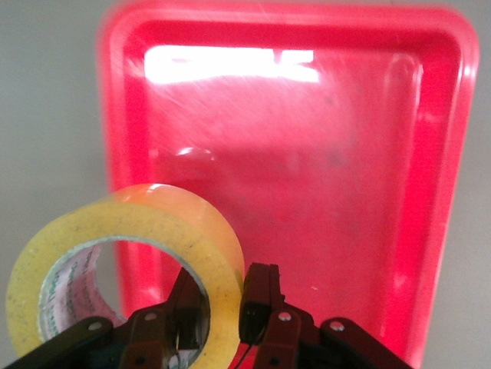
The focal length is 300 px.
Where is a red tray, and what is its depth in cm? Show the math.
Pixel: (314, 119)
Edges: (105, 126), (453, 192)
Apparent size = √((453 - 105)² + (192 - 126)²) = 354 px
True size ≈ 26.3 cm
Depth = focal length × true size / apparent size = 300 × 26.3 / 354 = 22.3 cm
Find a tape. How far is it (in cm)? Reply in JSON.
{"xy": [51, 292], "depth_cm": 13.0}
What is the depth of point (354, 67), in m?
0.228
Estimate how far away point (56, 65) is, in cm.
22.2
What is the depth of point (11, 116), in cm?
23.0
